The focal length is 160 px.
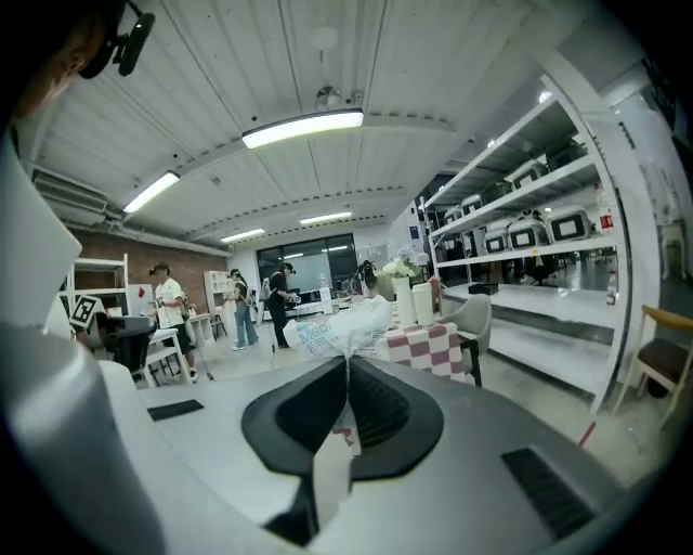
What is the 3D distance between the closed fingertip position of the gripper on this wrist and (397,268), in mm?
732

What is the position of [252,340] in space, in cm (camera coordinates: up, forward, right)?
(-148.1, 327.0, -217.6)

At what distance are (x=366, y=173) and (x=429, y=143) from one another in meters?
1.275

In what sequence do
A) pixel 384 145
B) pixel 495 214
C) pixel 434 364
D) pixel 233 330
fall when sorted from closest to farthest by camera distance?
1. pixel 434 364
2. pixel 495 214
3. pixel 384 145
4. pixel 233 330

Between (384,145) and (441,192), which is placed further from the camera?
(384,145)

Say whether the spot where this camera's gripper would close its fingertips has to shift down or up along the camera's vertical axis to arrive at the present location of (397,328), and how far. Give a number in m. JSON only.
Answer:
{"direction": "down", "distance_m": 0.203}

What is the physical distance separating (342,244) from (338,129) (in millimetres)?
3830

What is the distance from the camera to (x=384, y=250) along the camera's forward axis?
5167 millimetres

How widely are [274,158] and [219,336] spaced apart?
4.899 m

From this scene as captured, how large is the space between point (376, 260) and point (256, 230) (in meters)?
3.606

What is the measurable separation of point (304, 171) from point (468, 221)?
8.567 feet

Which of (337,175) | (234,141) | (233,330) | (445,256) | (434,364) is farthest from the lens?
(445,256)

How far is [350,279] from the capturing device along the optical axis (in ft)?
17.404

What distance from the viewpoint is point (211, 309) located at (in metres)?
4.092

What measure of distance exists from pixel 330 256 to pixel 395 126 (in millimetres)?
4074

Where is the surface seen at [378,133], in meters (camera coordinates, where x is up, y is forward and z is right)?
(2.009, 1.864, 0.424)

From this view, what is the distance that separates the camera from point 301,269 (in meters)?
5.209

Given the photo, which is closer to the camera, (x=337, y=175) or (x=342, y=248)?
(x=337, y=175)

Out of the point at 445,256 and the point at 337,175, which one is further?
the point at 445,256

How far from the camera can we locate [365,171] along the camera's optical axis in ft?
9.242

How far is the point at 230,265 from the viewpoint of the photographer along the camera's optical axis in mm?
4972

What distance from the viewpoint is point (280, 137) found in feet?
4.325

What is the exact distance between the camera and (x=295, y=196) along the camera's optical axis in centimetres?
329.8

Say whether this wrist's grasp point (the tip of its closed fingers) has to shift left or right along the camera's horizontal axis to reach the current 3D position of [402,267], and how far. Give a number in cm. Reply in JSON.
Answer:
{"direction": "right", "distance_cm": 27.4}

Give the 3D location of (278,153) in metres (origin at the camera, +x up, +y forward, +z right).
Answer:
(1.781, 1.944, -1.012)

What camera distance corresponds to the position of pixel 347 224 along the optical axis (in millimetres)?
5157

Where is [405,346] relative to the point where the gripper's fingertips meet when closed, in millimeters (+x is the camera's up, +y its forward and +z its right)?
(-247, 537, 250)
